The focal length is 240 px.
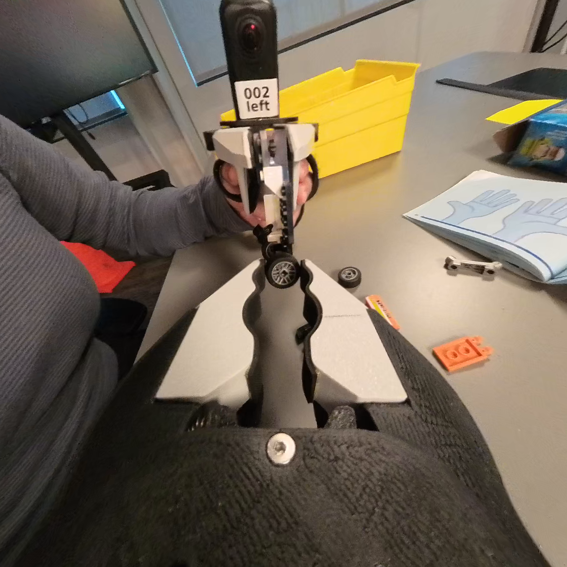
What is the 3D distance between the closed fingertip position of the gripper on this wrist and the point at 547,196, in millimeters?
246

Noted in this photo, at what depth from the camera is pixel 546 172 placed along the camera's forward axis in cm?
25.1

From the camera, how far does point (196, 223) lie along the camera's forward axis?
1.134ft

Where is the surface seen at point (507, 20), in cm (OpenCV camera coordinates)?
(207.1, -243.1, 219.9)

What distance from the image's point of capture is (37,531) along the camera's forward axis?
212 millimetres

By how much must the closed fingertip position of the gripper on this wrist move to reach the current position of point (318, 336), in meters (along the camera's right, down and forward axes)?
(0.013, 0.032, -0.071)

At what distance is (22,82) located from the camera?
1.081m

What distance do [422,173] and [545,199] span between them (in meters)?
0.140

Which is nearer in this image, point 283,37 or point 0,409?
point 0,409

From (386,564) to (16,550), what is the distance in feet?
1.137

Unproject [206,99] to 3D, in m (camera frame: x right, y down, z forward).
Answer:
(-0.769, -1.835, 2.370)

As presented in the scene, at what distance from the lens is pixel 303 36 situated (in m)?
2.187

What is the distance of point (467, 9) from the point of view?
2128mm

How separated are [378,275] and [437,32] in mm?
3337

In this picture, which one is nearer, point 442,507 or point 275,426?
point 442,507

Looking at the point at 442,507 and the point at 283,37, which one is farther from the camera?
the point at 283,37

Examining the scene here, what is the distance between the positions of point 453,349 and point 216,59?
10.014ft

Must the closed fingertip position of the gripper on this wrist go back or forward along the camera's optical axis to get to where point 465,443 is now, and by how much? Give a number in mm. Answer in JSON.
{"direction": "back", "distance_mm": 99}

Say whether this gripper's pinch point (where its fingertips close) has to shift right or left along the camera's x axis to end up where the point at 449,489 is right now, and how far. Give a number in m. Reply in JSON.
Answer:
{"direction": "right", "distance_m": 0.031}

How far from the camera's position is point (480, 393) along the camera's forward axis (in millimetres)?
142

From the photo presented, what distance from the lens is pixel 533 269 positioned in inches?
6.82

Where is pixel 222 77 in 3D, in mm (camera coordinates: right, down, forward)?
(-582, -1971, 2280)

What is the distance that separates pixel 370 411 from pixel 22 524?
332 mm

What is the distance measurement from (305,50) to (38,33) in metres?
2.057

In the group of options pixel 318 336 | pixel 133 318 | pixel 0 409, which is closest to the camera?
pixel 318 336

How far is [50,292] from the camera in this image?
226mm

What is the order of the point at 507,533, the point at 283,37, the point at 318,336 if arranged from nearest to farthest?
1. the point at 507,533
2. the point at 318,336
3. the point at 283,37
